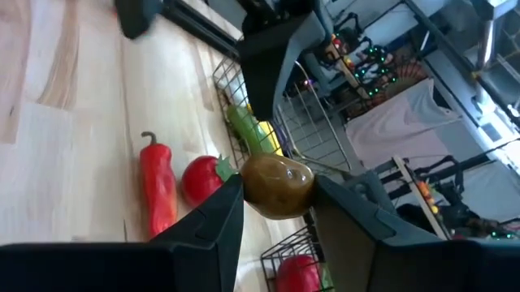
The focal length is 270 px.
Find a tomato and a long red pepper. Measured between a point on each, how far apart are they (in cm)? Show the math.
Tomato: at (298, 276), depth ≈ 34.0 cm
Long red pepper: at (156, 154), depth ≈ 28.6 cm
Difference in the image plane ≈ 22.7 cm
Depth difference = 34.0 - 28.6 = 5.4 cm
Total distance = √(difference in the image plane² + depth difference²) = √(22.7² + 5.4²) = 23.3 cm
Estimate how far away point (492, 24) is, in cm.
362.7
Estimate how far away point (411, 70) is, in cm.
404.5
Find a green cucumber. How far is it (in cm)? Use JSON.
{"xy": [244, 122], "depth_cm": 46.9}
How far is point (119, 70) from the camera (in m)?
0.350
